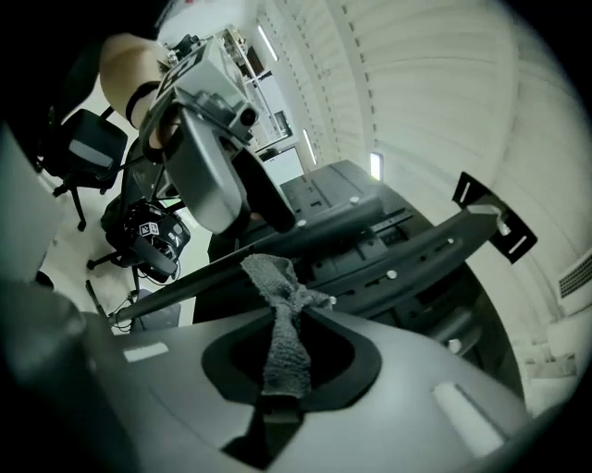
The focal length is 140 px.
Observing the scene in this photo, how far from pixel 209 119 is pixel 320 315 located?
168 millimetres

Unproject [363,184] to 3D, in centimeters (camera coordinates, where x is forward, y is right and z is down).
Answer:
(46.0, 23.9, -19.0)

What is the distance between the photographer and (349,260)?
20.8cm

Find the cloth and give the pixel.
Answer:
(282, 342)

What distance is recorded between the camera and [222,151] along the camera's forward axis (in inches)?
2.75

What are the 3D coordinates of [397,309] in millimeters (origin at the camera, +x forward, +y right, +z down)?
(143, 127, 91)

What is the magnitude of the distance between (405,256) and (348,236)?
0.310ft

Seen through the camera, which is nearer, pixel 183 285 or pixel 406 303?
pixel 406 303

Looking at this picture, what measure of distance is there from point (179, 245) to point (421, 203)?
2.608 metres

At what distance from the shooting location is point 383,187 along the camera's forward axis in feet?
1.421

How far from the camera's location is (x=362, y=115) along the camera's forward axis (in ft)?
4.995

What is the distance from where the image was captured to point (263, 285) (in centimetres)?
10.4

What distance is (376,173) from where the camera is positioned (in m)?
1.580

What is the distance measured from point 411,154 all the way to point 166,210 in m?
2.526

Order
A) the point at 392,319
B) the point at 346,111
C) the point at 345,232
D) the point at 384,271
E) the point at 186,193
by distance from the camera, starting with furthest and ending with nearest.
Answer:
1. the point at 346,111
2. the point at 345,232
3. the point at 384,271
4. the point at 392,319
5. the point at 186,193

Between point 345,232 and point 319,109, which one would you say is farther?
point 319,109

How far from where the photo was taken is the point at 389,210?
0.352 metres

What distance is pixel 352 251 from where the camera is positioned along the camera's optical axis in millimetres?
216
